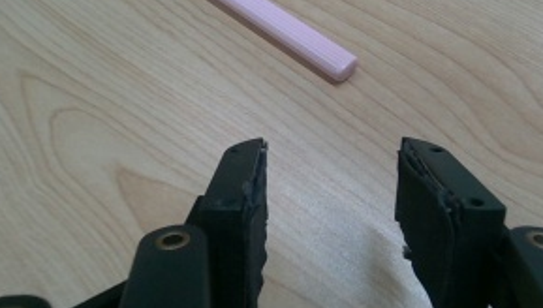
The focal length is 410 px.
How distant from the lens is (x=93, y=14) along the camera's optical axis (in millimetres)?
197

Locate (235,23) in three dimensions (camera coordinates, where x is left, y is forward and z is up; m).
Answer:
(0.016, 0.184, 0.059)

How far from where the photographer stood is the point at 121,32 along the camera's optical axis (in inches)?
7.40

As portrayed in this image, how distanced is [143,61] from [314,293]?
0.392 ft

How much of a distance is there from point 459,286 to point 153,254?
0.055 m

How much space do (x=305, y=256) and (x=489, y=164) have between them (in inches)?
2.84

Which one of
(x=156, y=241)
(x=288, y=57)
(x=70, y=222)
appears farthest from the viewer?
(x=288, y=57)

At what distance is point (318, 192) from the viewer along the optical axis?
0.141 m

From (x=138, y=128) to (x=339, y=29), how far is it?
3.68 inches

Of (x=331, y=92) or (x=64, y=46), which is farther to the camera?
(x=64, y=46)

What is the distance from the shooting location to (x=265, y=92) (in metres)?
0.163

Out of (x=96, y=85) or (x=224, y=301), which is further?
(x=96, y=85)

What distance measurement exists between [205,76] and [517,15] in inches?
5.37

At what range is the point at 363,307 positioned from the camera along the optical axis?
12.2 cm

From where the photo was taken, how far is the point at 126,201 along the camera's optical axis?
0.147 metres

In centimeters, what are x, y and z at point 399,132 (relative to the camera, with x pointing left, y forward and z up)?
(-4.7, 14.8, 0.8)

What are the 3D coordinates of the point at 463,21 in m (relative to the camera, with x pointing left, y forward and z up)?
(-0.083, 0.170, 0.057)

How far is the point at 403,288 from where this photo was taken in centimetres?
12.3

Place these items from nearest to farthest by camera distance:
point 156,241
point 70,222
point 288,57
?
point 156,241 → point 70,222 → point 288,57

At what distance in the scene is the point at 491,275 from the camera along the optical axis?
7.1 centimetres

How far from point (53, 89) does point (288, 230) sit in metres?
0.117

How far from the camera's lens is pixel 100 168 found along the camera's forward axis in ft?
0.508

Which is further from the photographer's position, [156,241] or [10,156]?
[10,156]
